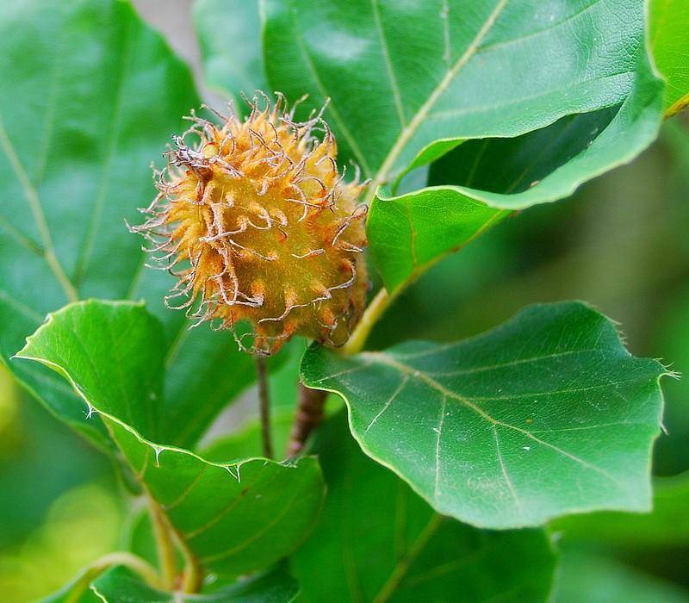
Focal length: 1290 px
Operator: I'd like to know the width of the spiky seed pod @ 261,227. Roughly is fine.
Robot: 2 centimetres
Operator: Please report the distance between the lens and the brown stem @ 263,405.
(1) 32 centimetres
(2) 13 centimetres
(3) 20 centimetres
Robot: (2) 13 centimetres
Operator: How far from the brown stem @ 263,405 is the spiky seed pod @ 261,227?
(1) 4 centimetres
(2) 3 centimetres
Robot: (2) 3 centimetres
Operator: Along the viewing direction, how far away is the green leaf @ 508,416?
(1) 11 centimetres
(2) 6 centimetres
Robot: (1) 11 centimetres
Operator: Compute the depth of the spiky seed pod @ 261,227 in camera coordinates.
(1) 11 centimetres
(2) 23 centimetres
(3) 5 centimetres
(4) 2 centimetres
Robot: (1) 11 centimetres
